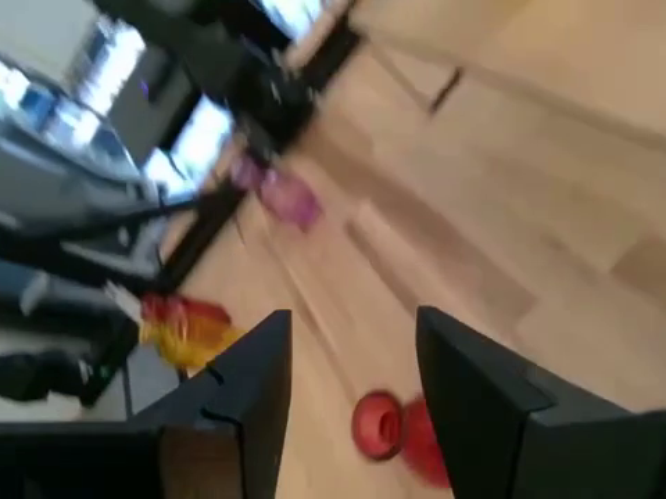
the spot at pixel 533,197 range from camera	381 mm
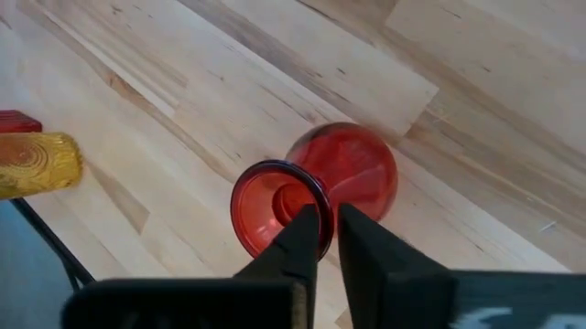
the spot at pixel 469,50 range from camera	165 mm
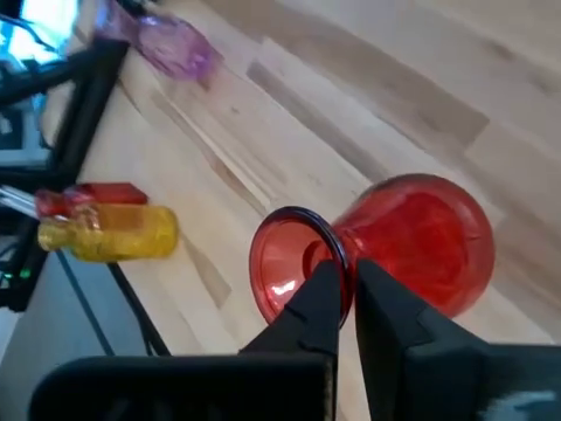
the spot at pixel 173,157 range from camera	473 mm
